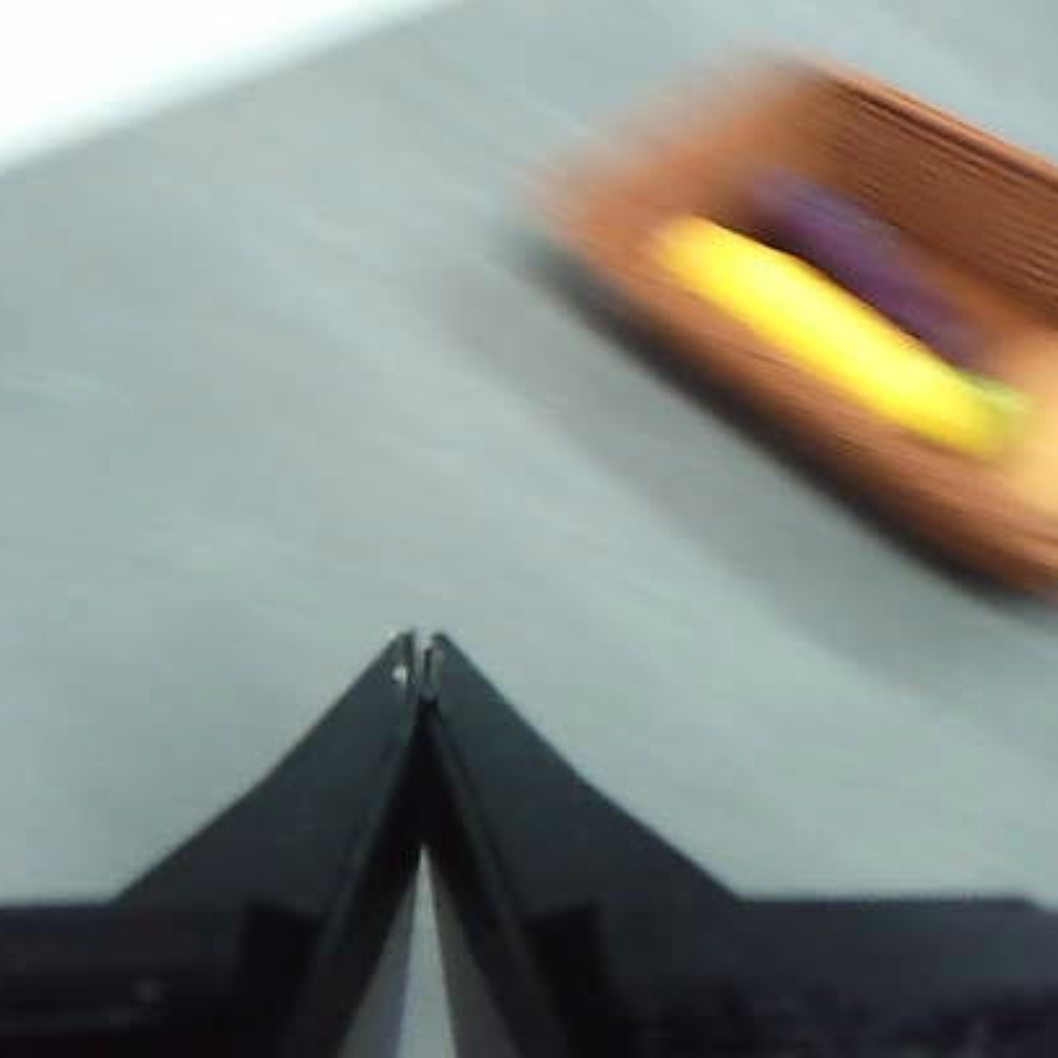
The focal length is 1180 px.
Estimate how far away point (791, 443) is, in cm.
50.7
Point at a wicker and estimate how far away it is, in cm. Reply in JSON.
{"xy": [1043, 258], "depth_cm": 52.6}
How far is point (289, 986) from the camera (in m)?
0.066
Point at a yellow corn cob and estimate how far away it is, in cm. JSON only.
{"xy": [768, 289], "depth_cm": 49.6}
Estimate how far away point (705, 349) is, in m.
0.496
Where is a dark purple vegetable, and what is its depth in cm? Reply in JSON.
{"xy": [807, 219], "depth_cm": 52.5}
